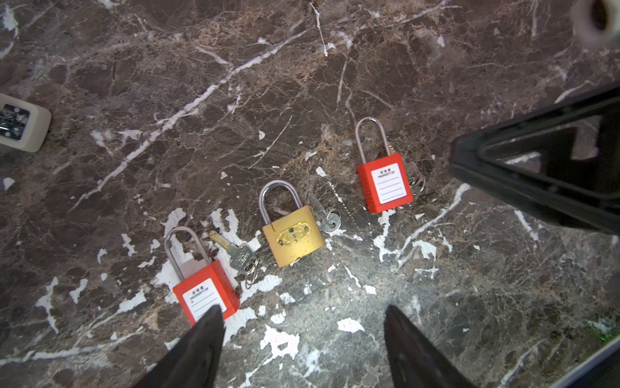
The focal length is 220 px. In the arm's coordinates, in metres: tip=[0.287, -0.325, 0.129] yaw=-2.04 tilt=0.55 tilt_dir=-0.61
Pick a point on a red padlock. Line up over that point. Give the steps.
Red padlock: pixel (206, 295)
Spot straight below the gripper: (289, 263)
Gap right in the image ≈ -0.071 m
Gap up in the image ≈ -0.023 m
Image right, in the arm's axes = (cos(yaw), sin(yaw)) = (cos(-2.04), sin(-2.04)) = (-0.452, -0.892)
Image up, in the arm's axes = (-sin(yaw), cos(yaw)) = (0.892, -0.452)
Move = gap right · image right + gap up · image up = -0.071 · (-0.452, -0.892) + (-0.023) · (0.892, -0.452) = (0.012, 0.074) m
New position = tip + move = (0.287, -0.325) + (0.012, 0.074) = (0.299, -0.251) m
Distance to move = √(0.012² + 0.074²) = 0.075 m
Lined up before moving (within 0.02 m)? 0.075 ≥ 0.02, so no
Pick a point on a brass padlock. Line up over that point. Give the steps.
Brass padlock: pixel (293, 235)
Spot straight below the gripper: (289, 263)
Gap right in the image ≈ 0.004 m
Gap up in the image ≈ 0.023 m
Image right, in the arm's axes = (cos(yaw), sin(yaw)) = (cos(-2.04), sin(-2.04)) = (-0.452, -0.892)
Image up, in the arm's axes = (-sin(yaw), cos(yaw)) = (0.892, -0.452)
Move = gap right · image right + gap up · image up = 0.004 · (-0.452, -0.892) + 0.023 · (0.892, -0.452) = (0.019, -0.014) m
New position = tip + move = (0.287, -0.325) + (0.019, -0.014) = (0.306, -0.339) m
Distance to move = √(0.019² + (-0.014)²) = 0.024 m
Lined up before moving (within 0.02 m)? 0.024 ≥ 0.02, so no
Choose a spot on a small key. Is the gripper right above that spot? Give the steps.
Small key: pixel (324, 212)
Spot straight below the gripper: (289, 263)
Gap right in the image ≈ 0.036 m
Gap up in the image ≈ 0.043 m
Image right, in the arm's axes = (cos(yaw), sin(yaw)) = (cos(-2.04), sin(-2.04)) = (-0.452, -0.892)
Image up, in the arm's axes = (-sin(yaw), cos(yaw)) = (0.892, -0.452)
Move = gap right · image right + gap up · image up = 0.036 · (-0.452, -0.892) + 0.043 · (0.892, -0.452) = (0.022, -0.052) m
New position = tip + move = (0.287, -0.325) + (0.022, -0.052) = (0.309, -0.377) m
Distance to move = √(0.022² + (-0.052)²) = 0.056 m
Lined up (within 0.02 m)? 0.056 ≥ 0.02, so no
